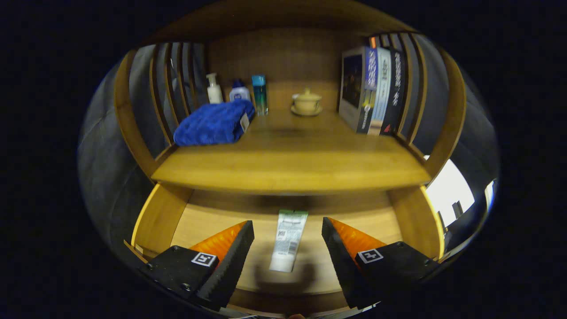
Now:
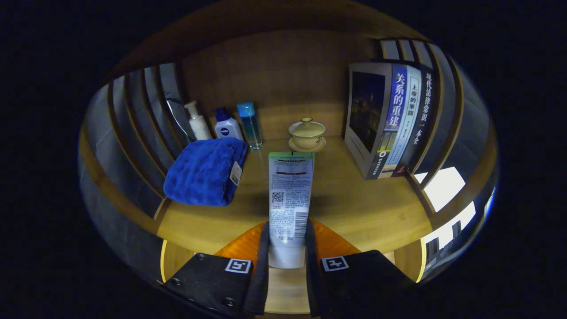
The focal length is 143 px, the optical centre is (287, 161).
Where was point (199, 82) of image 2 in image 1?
[221, 60]
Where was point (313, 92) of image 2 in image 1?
[313, 74]
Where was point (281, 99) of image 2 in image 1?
[288, 77]
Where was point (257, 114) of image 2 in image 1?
[266, 85]
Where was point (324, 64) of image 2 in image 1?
[323, 53]
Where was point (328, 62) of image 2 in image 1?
[326, 53]
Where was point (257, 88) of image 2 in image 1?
[270, 68]
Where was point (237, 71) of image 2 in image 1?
[255, 54]
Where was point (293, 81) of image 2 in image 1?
[298, 64]
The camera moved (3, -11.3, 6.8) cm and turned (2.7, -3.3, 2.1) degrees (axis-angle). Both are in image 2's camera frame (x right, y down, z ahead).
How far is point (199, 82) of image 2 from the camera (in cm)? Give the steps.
In image 1: (221, 60)
Lens distortion: too large to triangulate
Depth ~ 28.5 cm
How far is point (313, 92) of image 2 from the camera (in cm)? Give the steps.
In image 1: (313, 74)
Lens distortion: too large to triangulate
Depth ~ 31.8 cm
